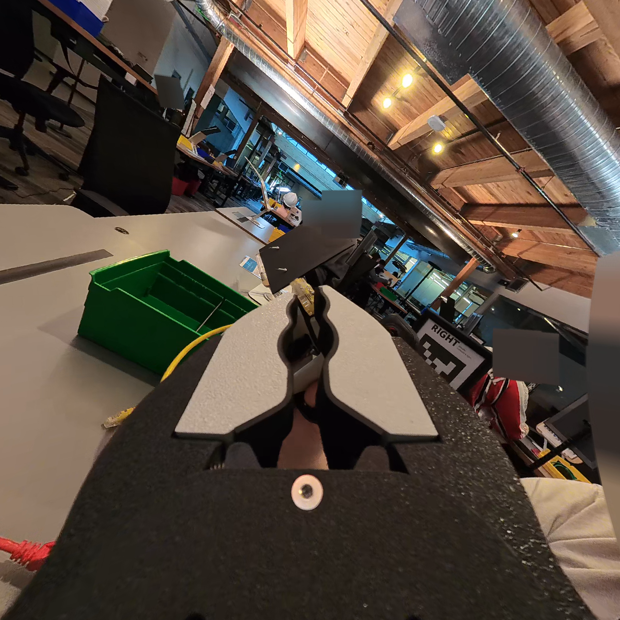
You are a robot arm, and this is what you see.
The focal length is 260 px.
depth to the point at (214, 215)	170.2 centimetres
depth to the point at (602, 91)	228.0 centimetres
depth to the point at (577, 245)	429.9 centimetres
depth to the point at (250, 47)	471.6 centimetres
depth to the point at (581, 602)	4.1 centimetres
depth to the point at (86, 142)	355.1 centimetres
